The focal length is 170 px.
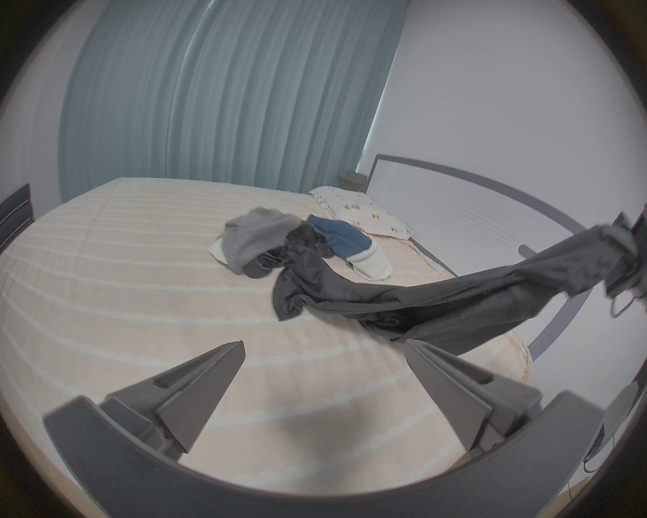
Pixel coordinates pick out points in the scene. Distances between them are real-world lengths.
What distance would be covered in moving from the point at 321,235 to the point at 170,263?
40.2cm

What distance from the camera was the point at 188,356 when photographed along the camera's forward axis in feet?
0.629

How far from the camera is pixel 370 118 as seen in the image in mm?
1316

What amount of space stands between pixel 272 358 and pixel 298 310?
11.0 centimetres

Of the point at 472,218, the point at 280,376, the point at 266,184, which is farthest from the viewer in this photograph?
the point at 266,184

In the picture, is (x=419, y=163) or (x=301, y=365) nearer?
(x=301, y=365)

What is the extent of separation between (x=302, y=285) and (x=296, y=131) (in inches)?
56.25

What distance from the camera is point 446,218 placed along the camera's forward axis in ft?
2.291

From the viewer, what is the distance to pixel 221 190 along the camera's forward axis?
0.879 metres

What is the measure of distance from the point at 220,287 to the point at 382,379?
1.138ft

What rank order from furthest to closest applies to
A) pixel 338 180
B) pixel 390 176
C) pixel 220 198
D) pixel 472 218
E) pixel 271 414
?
pixel 338 180, pixel 390 176, pixel 220 198, pixel 472 218, pixel 271 414

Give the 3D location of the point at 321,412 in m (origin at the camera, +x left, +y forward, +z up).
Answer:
(0.002, 0.184, -0.204)

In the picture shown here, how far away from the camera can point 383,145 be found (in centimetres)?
120.0

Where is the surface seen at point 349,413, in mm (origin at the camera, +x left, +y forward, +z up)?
(-37, 189, -213)

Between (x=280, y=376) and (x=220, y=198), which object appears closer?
(x=280, y=376)

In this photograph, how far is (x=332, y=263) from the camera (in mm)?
520

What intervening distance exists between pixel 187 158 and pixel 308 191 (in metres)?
1.126

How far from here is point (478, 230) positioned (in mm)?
554

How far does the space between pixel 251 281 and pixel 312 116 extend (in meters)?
1.489

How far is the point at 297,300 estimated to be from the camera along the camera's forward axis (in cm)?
34.1

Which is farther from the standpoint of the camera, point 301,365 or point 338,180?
point 338,180

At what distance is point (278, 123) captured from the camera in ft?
3.827

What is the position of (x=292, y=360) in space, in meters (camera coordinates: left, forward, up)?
(0.046, 0.242, -0.157)
